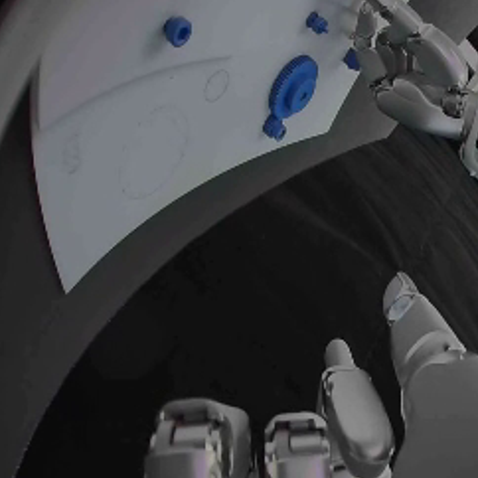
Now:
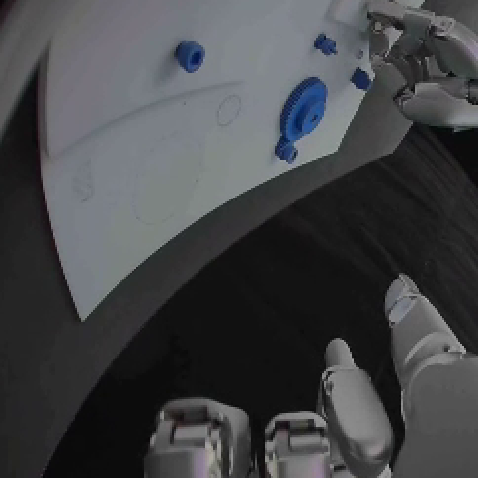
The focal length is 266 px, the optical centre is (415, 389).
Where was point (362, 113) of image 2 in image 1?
[354, 95]
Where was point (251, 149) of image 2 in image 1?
[239, 125]
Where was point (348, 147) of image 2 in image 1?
[339, 128]
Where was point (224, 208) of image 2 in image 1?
[210, 184]
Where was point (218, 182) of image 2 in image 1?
[204, 157]
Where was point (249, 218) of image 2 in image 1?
[237, 195]
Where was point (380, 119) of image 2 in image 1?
[374, 102]
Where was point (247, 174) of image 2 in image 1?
[234, 151]
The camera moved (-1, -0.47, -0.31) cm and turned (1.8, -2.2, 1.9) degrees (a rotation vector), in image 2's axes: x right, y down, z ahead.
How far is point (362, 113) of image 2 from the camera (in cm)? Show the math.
Same point in image 1: (354, 95)
Lens distortion: too large to triangulate
Estimated depth ≈ 35.1 cm
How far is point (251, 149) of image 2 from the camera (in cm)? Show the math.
Same point in image 1: (239, 125)
Lens distortion: too large to triangulate
Estimated depth ≈ 18.2 cm
